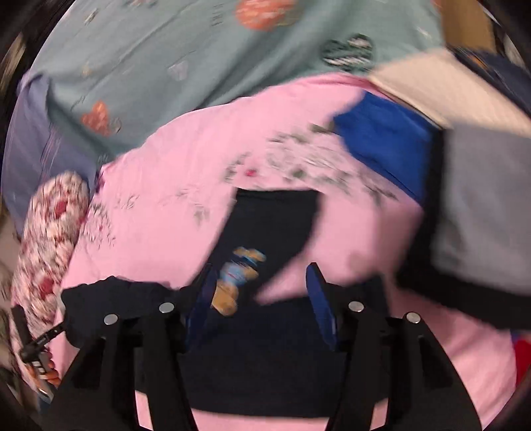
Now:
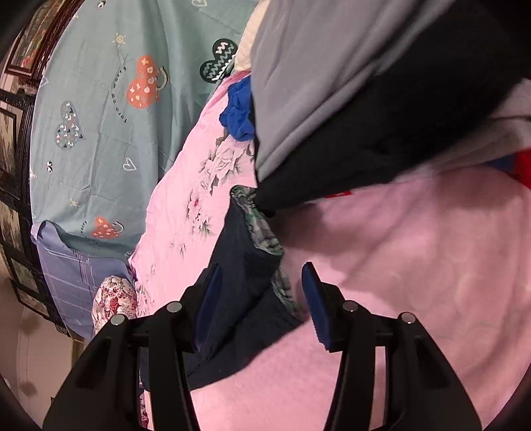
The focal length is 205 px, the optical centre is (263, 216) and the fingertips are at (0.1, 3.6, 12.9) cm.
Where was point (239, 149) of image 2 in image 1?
[347, 163]
